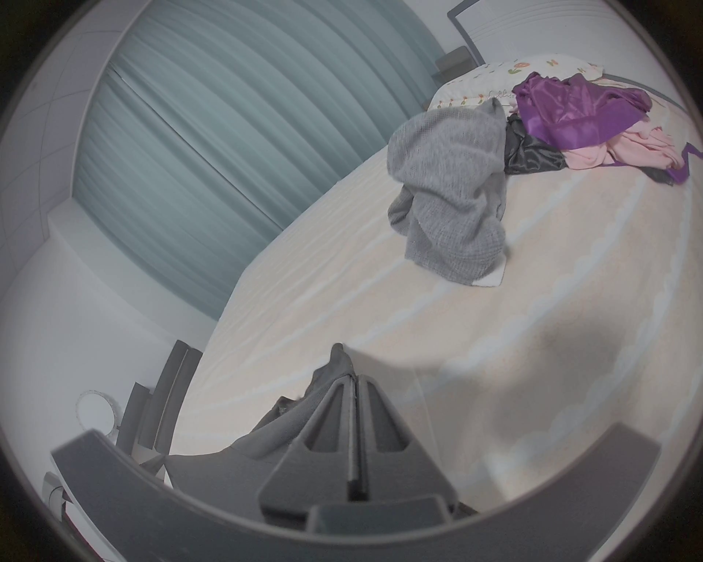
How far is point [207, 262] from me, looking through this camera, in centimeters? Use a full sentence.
Point [207, 262] is at a depth of 152.3 cm.
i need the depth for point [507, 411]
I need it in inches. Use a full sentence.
Measured from the camera, point [507, 411] is 3.4 in away.
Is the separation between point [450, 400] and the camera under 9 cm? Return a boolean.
False
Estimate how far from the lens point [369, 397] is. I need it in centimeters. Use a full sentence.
From the lens, point [369, 397] is about 7.3 cm away.
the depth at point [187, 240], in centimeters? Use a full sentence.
Point [187, 240] appears at a camera distance of 135.4 cm.
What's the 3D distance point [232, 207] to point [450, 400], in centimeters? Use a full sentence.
The 3D distance between point [232, 207] and point [450, 400] comes to 162.1 cm.
